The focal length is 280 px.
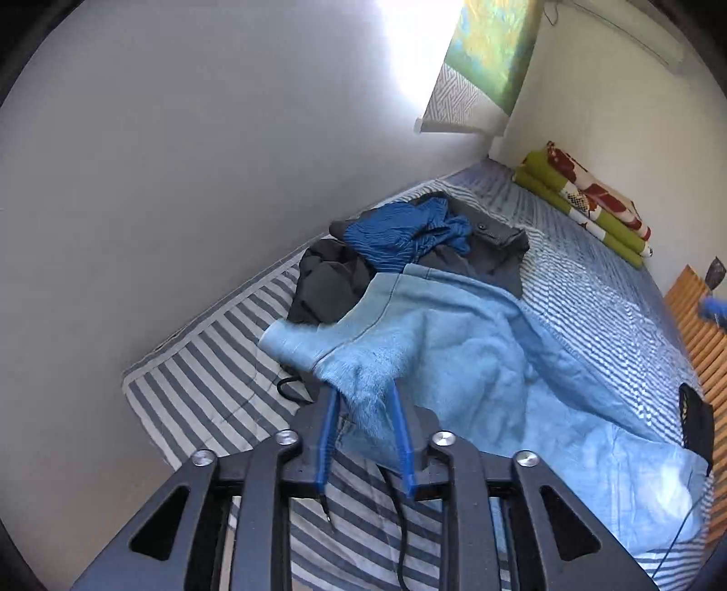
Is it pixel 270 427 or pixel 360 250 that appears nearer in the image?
pixel 270 427

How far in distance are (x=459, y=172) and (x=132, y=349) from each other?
1176 millimetres

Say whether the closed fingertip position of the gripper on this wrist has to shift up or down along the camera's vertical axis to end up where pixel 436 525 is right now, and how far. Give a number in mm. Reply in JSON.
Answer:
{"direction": "down", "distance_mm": 173}

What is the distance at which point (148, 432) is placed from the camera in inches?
8.07

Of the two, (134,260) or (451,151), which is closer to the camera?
(134,260)

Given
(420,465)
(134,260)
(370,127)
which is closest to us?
(420,465)

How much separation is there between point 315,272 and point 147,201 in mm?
201

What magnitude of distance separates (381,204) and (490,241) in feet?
0.895

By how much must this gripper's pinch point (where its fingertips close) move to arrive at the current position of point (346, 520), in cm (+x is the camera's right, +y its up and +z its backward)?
(-1.8, -15.7, -7.1)

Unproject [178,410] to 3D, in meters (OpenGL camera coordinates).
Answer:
(-0.197, -0.108, -0.233)

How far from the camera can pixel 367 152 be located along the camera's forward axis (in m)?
0.458

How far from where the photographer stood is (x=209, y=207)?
262mm

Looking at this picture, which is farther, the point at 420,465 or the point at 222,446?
the point at 222,446

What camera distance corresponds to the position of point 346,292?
1.019 ft

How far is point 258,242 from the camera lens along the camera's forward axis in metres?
0.368

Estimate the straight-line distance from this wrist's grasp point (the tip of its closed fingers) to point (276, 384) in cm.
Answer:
18.6

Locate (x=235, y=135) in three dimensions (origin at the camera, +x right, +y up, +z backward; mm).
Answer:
(-137, 179, -231)

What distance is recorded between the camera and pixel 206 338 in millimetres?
300

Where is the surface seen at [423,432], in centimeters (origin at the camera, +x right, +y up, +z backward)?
(1.8, -4.0, -8.2)

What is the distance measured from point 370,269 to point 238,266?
0.182 metres

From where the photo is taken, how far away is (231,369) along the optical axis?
0.927 ft

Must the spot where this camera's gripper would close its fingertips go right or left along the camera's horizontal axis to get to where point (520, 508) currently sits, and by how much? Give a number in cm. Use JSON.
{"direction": "right", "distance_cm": 4.0}

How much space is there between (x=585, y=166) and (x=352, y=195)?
66.34 inches

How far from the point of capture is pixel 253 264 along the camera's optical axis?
38.1cm

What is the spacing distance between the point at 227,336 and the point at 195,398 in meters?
0.088

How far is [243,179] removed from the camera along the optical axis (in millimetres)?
280

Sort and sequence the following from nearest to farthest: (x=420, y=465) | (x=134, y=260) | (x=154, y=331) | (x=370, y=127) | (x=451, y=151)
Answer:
(x=420, y=465) → (x=134, y=260) → (x=154, y=331) → (x=370, y=127) → (x=451, y=151)
